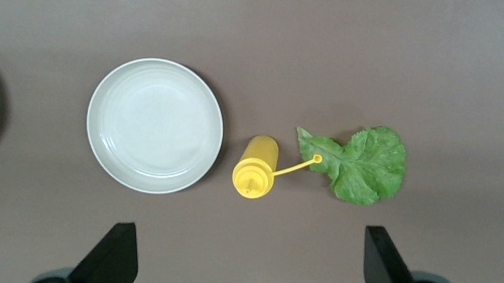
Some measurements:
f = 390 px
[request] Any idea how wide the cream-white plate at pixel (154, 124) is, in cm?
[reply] 19.7 cm
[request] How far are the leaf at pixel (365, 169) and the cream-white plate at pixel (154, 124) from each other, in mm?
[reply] 316 mm
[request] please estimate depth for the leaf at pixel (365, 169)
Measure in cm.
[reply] 56.3 cm
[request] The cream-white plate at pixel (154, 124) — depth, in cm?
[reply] 57.8 cm
